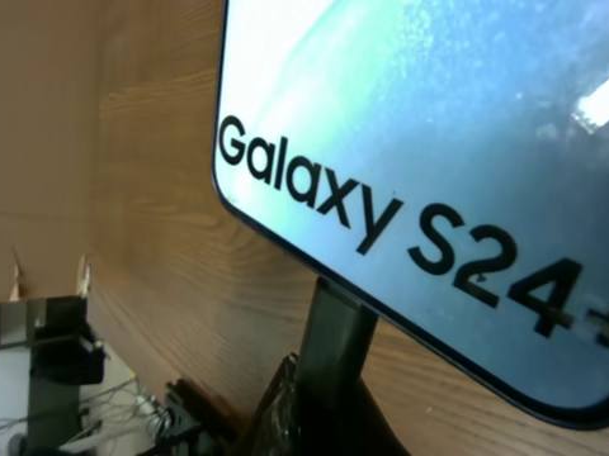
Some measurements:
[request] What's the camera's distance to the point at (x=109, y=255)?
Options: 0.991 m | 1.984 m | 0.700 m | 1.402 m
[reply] 0.700 m
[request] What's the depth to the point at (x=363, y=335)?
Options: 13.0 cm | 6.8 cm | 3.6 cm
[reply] 6.8 cm
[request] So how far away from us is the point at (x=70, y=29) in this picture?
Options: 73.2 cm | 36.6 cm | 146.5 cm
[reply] 73.2 cm
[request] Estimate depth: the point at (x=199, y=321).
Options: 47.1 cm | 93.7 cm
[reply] 47.1 cm
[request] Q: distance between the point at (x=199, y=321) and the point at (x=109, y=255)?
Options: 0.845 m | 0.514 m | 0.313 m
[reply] 0.313 m
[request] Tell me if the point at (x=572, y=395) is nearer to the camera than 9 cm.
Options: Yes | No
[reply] Yes
